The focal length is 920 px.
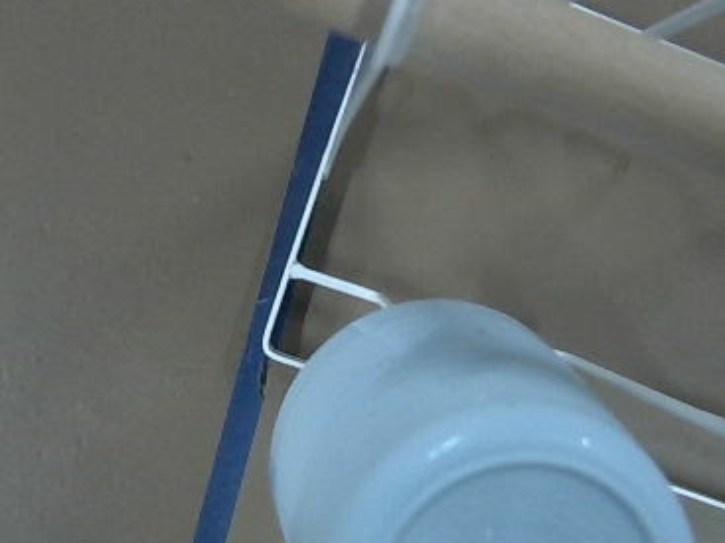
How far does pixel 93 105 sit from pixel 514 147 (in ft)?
0.421

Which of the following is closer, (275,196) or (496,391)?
(496,391)

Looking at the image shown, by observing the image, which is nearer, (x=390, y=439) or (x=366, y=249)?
(x=390, y=439)

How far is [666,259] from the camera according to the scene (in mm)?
291

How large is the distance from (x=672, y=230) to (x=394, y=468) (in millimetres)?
190

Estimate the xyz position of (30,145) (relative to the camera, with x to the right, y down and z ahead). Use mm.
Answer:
(-99, -38, 279)

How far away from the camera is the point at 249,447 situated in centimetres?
28.3

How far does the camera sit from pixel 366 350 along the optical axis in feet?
0.569

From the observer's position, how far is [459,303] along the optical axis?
0.928ft

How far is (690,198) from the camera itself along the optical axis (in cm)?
29.2

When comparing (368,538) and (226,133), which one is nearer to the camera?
(368,538)

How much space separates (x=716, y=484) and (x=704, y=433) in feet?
0.057

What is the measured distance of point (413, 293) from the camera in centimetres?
28.6

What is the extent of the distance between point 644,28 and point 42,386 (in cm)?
21.6

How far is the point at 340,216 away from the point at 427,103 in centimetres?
4.4

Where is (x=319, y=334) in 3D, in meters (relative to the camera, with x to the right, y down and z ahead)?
(-0.013, 0.020, 0.283)

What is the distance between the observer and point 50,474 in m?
0.279

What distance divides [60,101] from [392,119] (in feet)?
0.326

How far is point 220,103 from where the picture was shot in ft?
0.925

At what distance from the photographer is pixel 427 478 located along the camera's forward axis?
0.130 meters

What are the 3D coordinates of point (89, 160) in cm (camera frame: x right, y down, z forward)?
(-8.2, -3.3, 28.0)
